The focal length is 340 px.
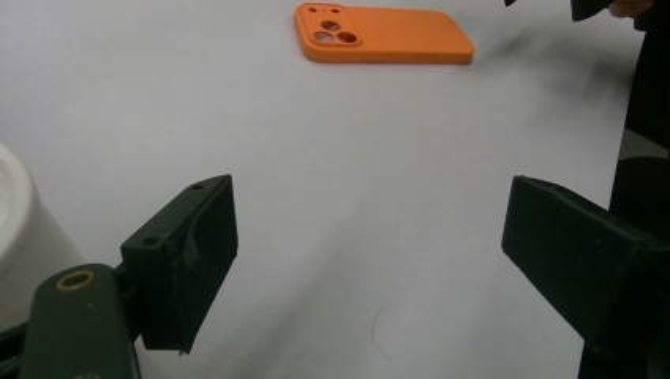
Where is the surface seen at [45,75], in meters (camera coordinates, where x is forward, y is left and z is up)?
(0.217, 0.185, 0.073)

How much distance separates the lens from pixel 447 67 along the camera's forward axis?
29.4 cm

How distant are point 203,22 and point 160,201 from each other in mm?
179

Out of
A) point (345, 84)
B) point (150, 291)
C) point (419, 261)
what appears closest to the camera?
point (150, 291)

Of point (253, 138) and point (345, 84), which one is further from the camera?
point (345, 84)

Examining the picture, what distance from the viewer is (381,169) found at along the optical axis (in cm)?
21.0

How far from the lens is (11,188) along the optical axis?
7.2 centimetres

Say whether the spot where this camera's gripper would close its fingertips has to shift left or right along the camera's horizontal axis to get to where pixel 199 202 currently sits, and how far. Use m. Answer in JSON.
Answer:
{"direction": "left", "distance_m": 0.041}

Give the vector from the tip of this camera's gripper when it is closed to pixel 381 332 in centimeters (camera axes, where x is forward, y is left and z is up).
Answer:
(3.9, -1.1, -6.1)

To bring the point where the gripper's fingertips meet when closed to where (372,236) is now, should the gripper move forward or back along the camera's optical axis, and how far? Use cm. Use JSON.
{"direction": "forward", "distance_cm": 6.8}

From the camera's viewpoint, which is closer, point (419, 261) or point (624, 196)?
point (419, 261)

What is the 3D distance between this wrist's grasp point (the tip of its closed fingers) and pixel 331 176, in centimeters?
9.0

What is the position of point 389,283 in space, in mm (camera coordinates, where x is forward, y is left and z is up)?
(165, -26, -45)

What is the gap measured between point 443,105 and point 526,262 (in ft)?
0.618

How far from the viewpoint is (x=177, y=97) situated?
22.2 centimetres

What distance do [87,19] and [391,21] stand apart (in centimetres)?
24.4

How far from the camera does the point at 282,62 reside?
10.33 inches

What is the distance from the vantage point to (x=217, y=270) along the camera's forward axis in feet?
0.281

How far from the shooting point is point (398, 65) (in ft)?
0.929

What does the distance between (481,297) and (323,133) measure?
5.15 inches

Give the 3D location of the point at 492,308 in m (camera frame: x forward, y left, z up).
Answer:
(0.165, -0.076, -0.058)

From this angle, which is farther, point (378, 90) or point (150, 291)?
point (378, 90)

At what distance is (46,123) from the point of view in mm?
193

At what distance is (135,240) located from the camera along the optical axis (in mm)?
66

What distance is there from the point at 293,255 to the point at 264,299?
0.082 ft

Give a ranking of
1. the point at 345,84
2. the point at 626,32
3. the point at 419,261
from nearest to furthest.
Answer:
1. the point at 419,261
2. the point at 345,84
3. the point at 626,32

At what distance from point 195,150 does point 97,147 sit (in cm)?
5.2
